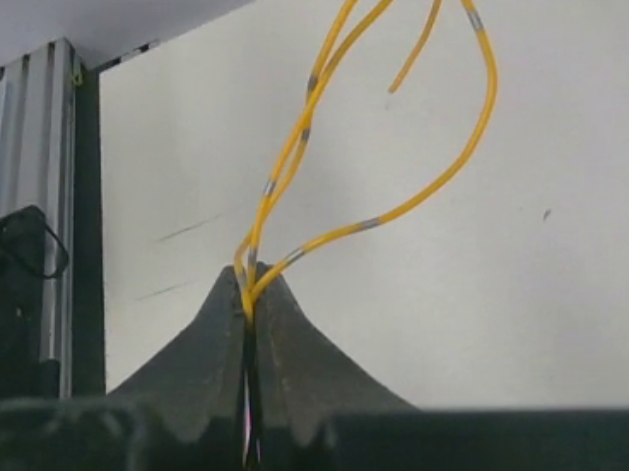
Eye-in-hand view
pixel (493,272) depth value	35.6 cm
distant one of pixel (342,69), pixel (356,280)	Pixel (342,69)
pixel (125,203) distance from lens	47.4 cm
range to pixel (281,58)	50.1 cm
